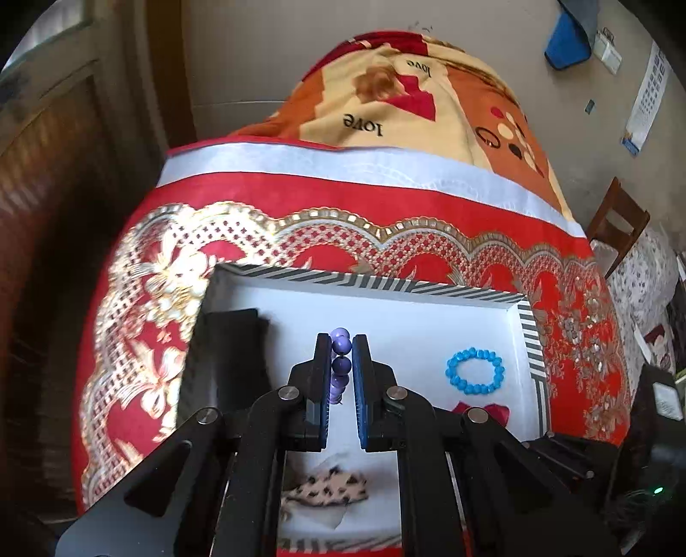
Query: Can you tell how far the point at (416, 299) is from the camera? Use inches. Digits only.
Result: 10.1
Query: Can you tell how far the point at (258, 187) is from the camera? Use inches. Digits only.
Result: 10.2
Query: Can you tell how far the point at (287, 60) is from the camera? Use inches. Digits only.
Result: 15.6
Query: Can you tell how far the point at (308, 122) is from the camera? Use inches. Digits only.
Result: 10.8
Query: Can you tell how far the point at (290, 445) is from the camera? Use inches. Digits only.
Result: 2.7
